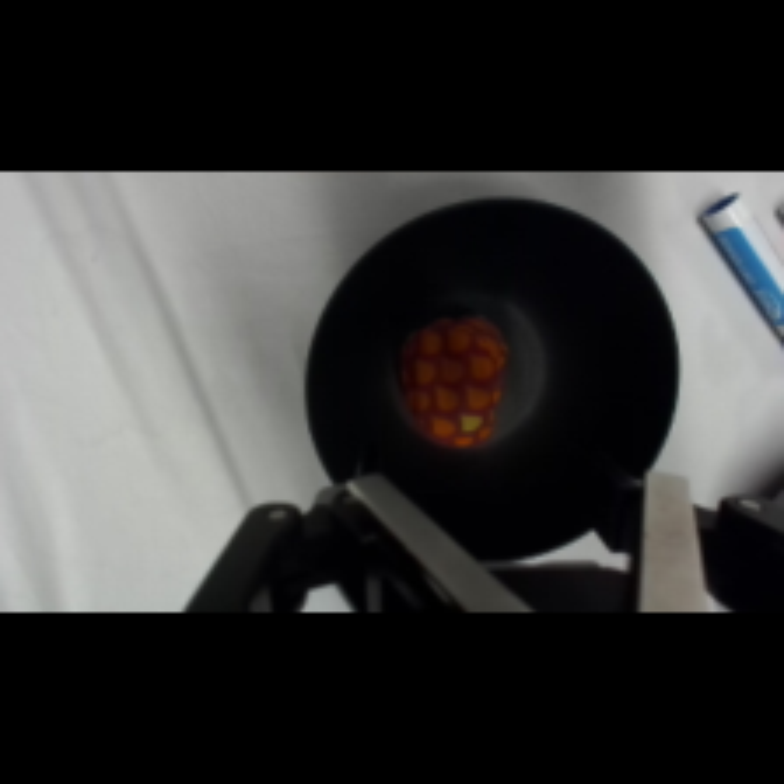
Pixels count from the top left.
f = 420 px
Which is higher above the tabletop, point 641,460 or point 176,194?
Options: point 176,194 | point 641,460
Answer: point 641,460
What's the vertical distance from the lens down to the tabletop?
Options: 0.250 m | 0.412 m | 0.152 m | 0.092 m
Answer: 0.250 m
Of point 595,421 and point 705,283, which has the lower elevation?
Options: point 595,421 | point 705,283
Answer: point 705,283
